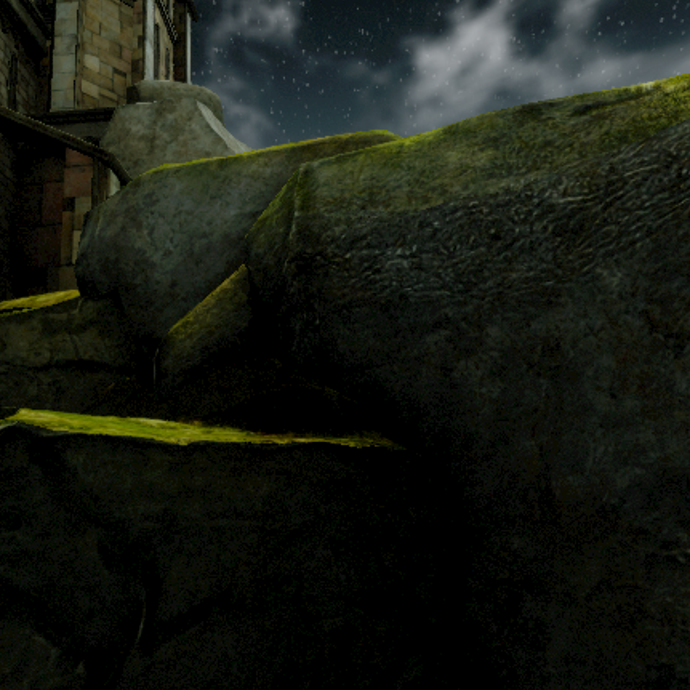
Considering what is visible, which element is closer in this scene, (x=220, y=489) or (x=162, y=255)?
(x=220, y=489)

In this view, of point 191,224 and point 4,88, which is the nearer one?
point 191,224

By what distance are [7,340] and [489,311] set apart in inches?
158

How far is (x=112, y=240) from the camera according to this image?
508cm

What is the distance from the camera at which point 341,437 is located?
263 centimetres

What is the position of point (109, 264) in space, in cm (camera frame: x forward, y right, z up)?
(503, -237, 79)

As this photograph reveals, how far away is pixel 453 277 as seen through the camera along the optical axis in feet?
9.51

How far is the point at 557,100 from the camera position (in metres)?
3.20

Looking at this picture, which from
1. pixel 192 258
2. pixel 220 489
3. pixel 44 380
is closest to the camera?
pixel 220 489

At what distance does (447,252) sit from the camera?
9.58ft

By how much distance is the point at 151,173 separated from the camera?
528 centimetres

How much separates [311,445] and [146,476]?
2.52 ft

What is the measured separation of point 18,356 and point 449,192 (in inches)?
150

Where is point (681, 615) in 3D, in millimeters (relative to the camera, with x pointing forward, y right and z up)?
(2462, 1582, -1287)

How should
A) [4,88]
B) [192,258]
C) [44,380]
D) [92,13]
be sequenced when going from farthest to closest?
[92,13] > [4,88] > [192,258] > [44,380]

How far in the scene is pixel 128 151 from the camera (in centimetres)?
1232

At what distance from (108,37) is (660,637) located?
18.3 metres

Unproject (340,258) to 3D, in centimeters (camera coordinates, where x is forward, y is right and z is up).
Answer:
(302, -4, 50)

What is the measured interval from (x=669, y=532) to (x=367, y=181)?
2500 millimetres

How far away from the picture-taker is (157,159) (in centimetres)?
1215

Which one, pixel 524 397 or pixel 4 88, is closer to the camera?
pixel 524 397

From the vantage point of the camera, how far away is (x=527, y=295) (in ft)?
9.19

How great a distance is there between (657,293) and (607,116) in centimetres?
106
